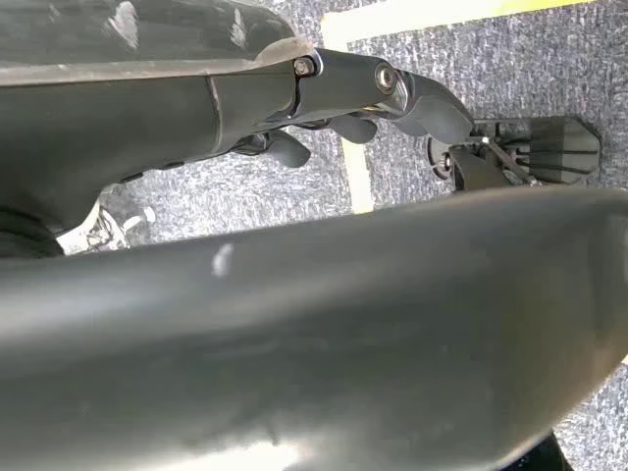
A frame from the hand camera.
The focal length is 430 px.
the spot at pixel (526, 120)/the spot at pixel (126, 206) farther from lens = The spot at pixel (126, 206)
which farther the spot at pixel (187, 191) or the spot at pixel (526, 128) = The spot at pixel (187, 191)
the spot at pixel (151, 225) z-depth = 136.9 cm
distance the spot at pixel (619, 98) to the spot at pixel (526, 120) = 11.2 cm
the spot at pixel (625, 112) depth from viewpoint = 49.7 cm
